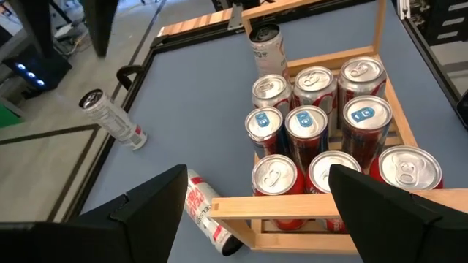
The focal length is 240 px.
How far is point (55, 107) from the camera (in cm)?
274.2
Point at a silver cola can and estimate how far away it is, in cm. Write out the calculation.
Location: (316, 90)
Endpoints: (293, 101), (337, 101)
Size in pixels = 337 - 293 = 44 px
Actual size ≈ 6.4 cm
Distance from the camera = focal length · actual size / size in pixels = 240 · 6.4 / 44 = 34.9 cm
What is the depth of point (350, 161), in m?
0.254
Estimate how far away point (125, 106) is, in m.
0.696
